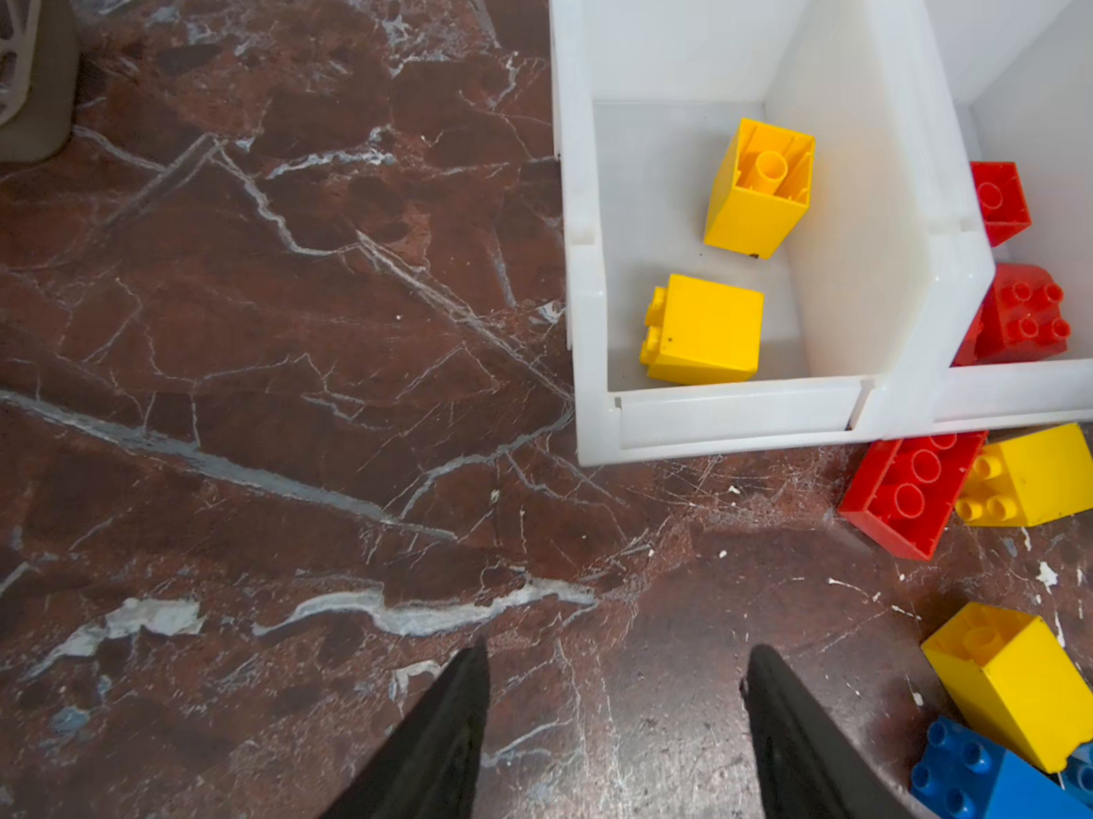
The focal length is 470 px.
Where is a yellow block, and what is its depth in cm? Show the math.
Pixel: (1013, 681)
Opposite edges: (966, 719), (1064, 652)
Span in the image = √((1064 - 966)² + (719 - 652)²) = 119 px
Actual span ≈ 4.3 cm
Distance = focal length · actual span / span in the image = 470 · 4.3 / 119 = 17.0 cm
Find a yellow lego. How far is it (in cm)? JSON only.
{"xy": [764, 177], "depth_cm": 18.4}
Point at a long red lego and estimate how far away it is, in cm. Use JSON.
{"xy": [898, 503], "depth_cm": 19.4}
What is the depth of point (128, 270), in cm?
19.3
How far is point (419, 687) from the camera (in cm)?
17.4
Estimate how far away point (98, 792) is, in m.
0.16
